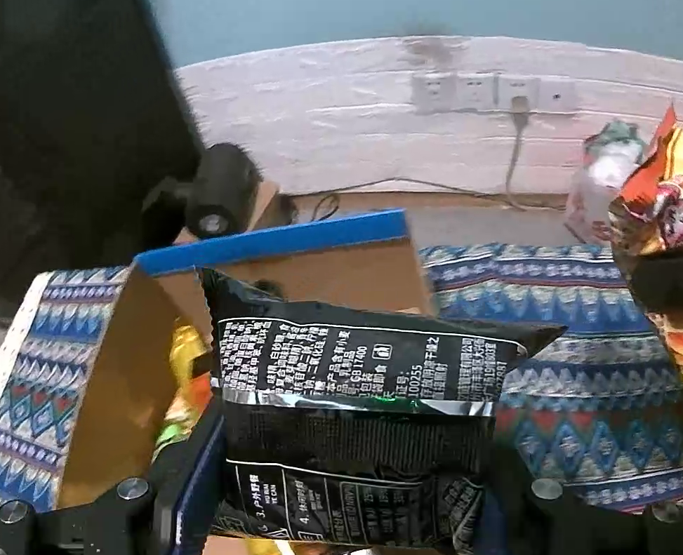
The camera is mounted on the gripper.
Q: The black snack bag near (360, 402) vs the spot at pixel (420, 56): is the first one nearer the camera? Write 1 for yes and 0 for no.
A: 1
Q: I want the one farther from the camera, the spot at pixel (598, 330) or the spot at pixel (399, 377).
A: Probably the spot at pixel (598, 330).
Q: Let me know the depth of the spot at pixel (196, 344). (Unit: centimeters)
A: Roughly 29.5 centimeters from the viewpoint.
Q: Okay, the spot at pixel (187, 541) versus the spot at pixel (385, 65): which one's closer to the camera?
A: The spot at pixel (187, 541) is nearer.
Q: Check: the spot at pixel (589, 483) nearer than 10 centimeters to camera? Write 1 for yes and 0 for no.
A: 0
